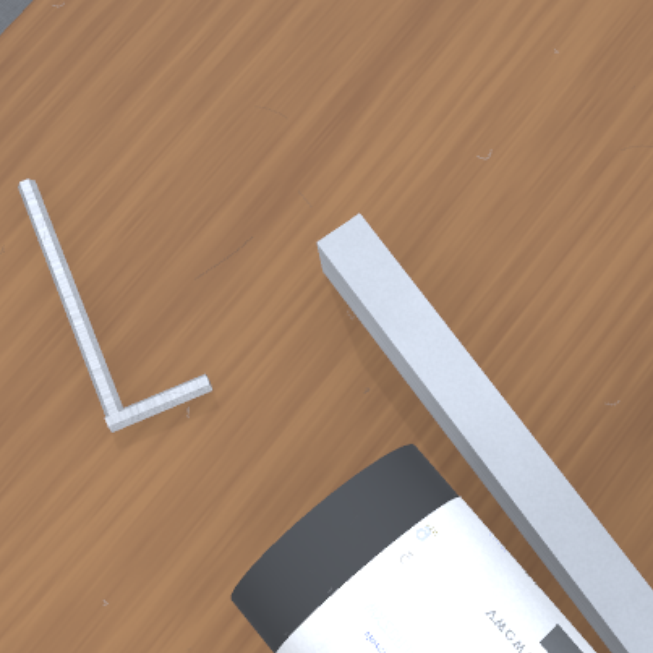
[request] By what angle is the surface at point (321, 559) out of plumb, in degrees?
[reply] 76 degrees
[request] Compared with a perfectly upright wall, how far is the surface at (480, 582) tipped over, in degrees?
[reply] 54 degrees
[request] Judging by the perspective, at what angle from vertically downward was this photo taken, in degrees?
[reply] 18 degrees
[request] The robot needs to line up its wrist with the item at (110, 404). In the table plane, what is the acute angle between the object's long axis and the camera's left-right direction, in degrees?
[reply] 67 degrees
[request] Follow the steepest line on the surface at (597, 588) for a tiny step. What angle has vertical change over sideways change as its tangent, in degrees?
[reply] 0 degrees
